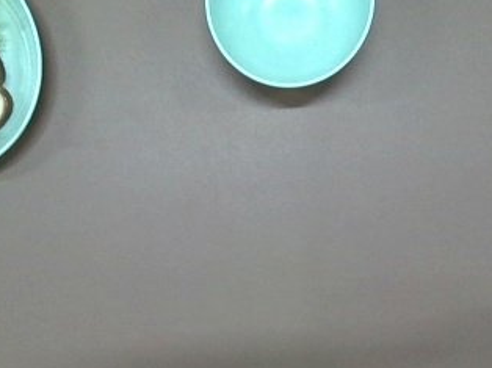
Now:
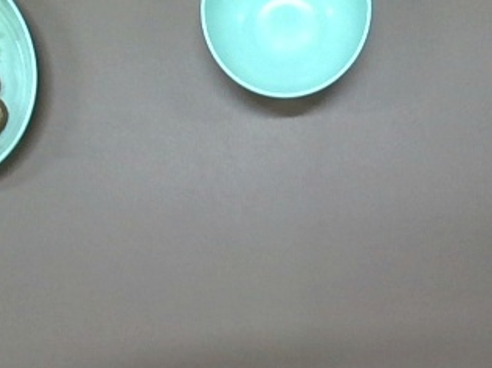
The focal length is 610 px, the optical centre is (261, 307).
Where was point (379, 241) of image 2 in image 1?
[382, 232]
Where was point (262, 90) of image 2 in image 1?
[266, 80]
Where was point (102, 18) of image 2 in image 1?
[107, 8]
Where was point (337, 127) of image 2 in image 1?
[340, 118]
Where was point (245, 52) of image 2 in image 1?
[249, 42]
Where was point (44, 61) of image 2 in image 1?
[49, 51]
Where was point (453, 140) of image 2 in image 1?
[455, 131]
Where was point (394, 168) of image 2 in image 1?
[396, 158]
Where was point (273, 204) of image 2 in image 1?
[276, 194]
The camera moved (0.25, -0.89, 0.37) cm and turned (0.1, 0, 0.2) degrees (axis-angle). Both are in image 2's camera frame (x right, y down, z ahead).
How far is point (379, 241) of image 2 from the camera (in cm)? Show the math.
Same point in image 1: (382, 232)
Lens distortion: small
With the camera's turn undone = (382, 232) rotated by (-0.1, 0, -0.2) degrees = (382, 233)
Shift in y = 233 − 241 = -8 px, too small to triangulate
Depth ≈ 56.0 cm
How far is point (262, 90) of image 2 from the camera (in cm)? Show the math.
Same point in image 1: (266, 80)
Lens distortion: small
With the camera's turn undone = (266, 80) rotated by (-0.1, 0, -0.2) degrees = (265, 81)
Shift in y = 81 − 90 = -9 px, too small to triangulate
Depth ≈ 49.8 cm
